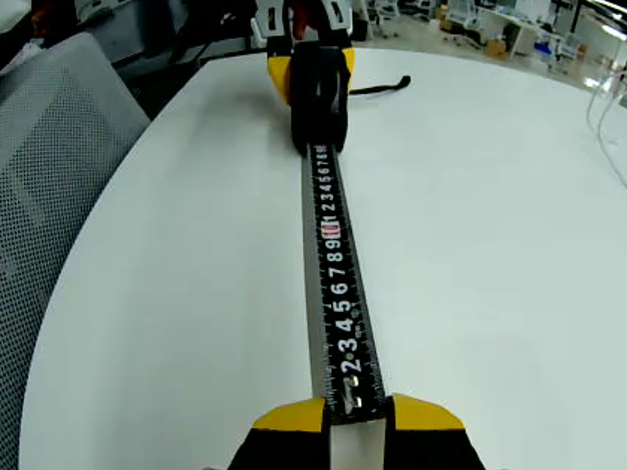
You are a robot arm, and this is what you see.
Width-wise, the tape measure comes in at 27 millimetres.
